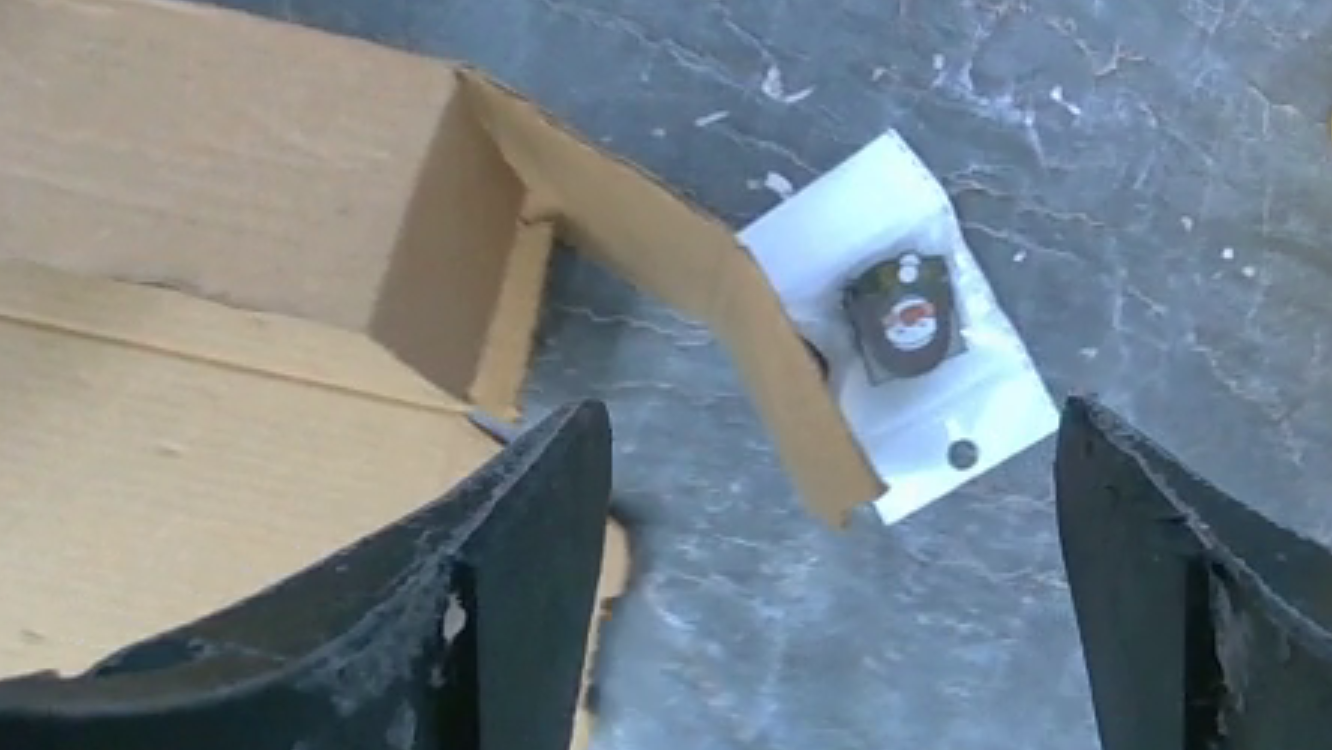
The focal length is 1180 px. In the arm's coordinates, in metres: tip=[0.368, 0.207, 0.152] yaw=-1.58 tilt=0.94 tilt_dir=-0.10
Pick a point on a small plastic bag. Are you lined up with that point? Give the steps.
Small plastic bag: pixel (868, 262)
Going straight down, the gripper lands at: (761, 393)
Offset right in the image ≈ 0.026 m
Offset up in the image ≈ 0.031 m
Image right, in the arm's axes = (cos(yaw), sin(yaw)) = (cos(-1.58), sin(-1.58)) = (-0.009, -1.000)
Image up, in the arm's axes = (-sin(yaw), cos(yaw)) = (1.000, -0.009)
Move = offset right × image right + offset up × image up = 0.026 × (-0.009, -1.000) + 0.031 × (1.000, -0.009) = (0.031, -0.026) m
New position = tip + move = (0.368, 0.207) + (0.031, -0.026) = (0.399, 0.181) m
Length of the move = √(0.031² + (-0.026)²) = 0.040 m
Lined up (within 0.02 m)? 0.040 ≥ 0.02, so no
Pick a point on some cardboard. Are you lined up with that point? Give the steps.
Cardboard: pixel (223, 256)
Going straight down, the gripper lands at: (761, 393)
Offset right in the image ≈ -0.089 m
Offset up in the image ≈ 0.025 m
Image right, in the arm's axes = (cos(yaw), sin(yaw)) = (cos(-1.58), sin(-1.58)) = (-0.009, -1.000)
Image up, in the arm's axes = (-sin(yaw), cos(yaw)) = (1.000, -0.009)
Move = offset right × image right + offset up × image up = -0.089 × (-0.009, -1.000) + 0.025 × (1.000, -0.009) = (0.026, 0.089) m
New position = tip + move = (0.368, 0.207) + (0.026, 0.089) = (0.394, 0.296) m
Length of the move = √(0.026² + 0.089²) = 0.093 m
Lined up (within 0.02 m)? 0.093 ≥ 0.02, so no
